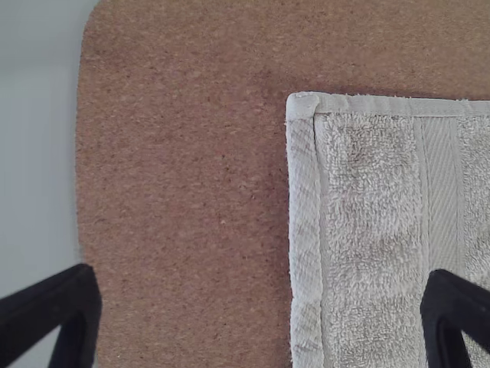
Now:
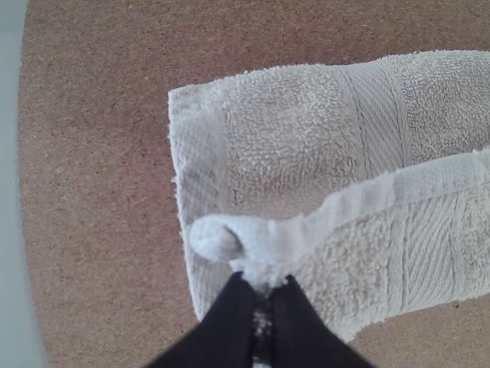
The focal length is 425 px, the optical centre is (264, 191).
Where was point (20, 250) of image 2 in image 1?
out of view
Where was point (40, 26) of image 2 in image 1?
[102, 224]
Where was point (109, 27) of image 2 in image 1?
[200, 243]
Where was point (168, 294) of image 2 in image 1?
out of view
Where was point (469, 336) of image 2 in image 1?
out of view
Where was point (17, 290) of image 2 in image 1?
out of view
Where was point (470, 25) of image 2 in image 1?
out of view
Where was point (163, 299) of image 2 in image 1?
out of view
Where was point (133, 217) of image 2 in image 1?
out of view
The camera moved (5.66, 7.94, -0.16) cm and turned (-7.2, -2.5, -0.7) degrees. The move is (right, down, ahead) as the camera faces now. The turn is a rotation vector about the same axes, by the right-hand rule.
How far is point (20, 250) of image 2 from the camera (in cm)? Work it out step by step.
Same point in image 1: out of view, so can't triangulate
Depth by eye ≈ 18.9 cm
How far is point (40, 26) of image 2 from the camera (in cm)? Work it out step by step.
Same point in image 1: (102, 224)
Lens distortion: too large to triangulate
Depth by eye ≈ 17.7 cm
